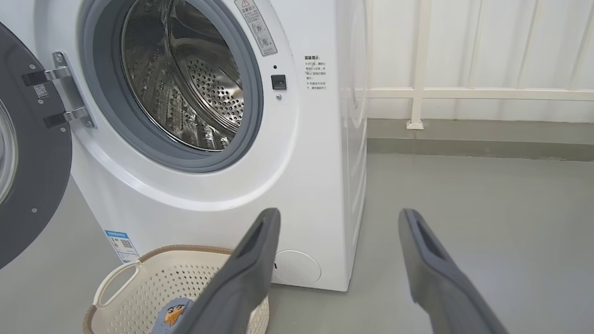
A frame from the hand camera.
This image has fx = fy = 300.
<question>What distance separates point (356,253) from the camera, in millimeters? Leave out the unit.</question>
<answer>744</answer>
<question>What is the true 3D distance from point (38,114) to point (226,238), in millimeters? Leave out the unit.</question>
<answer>374</answer>
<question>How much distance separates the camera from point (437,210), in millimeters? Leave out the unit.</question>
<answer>863</answer>
